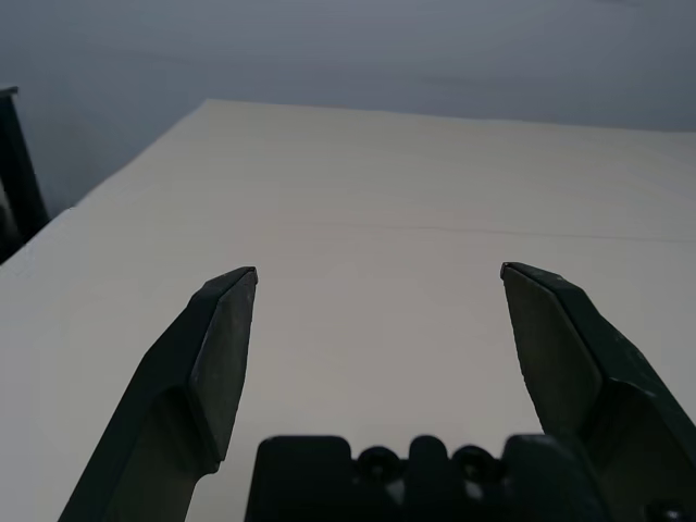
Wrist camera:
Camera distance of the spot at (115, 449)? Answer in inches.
roughly 2.6 inches
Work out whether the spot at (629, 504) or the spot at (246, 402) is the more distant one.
the spot at (246, 402)
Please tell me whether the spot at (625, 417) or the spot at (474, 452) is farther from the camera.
the spot at (625, 417)
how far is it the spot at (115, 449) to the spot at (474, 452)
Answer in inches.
roughly 2.1 inches
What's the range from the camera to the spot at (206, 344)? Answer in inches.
roughly 3.5 inches
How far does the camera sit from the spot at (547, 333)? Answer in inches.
roughly 4.1 inches
